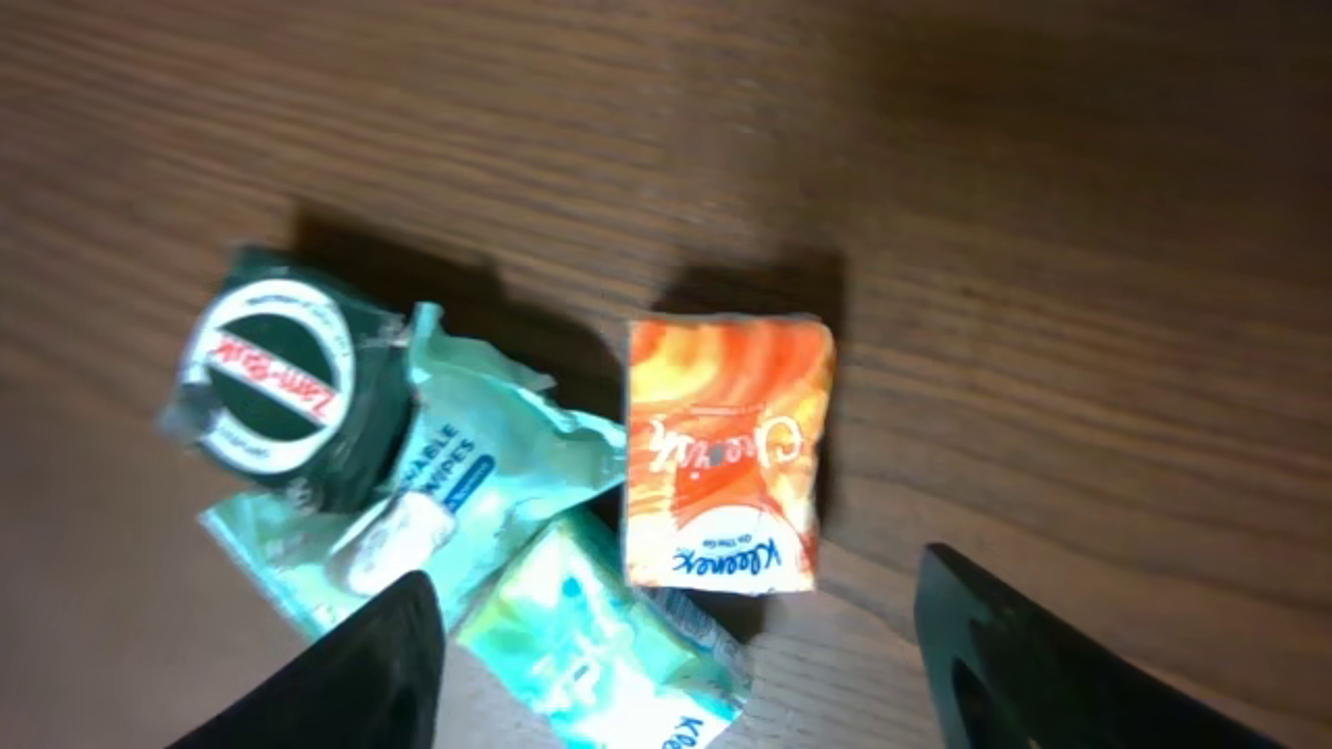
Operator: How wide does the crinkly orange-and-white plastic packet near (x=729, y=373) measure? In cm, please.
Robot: 4.9 cm
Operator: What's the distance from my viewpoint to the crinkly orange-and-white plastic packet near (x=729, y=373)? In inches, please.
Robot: 6.7 in
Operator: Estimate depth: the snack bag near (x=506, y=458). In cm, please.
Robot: 17.8 cm
